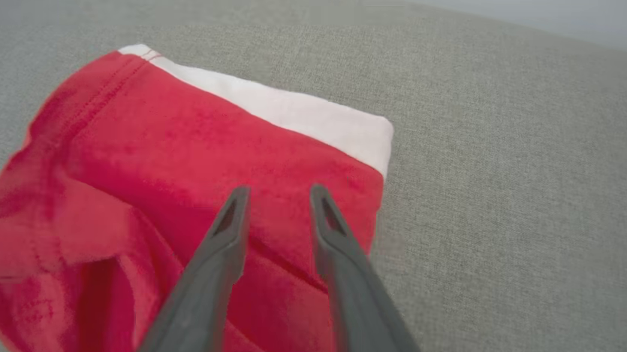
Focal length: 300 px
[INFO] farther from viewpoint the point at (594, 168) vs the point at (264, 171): The point at (594, 168).
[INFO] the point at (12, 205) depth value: 121 mm.
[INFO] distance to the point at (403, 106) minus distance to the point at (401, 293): 52 mm.
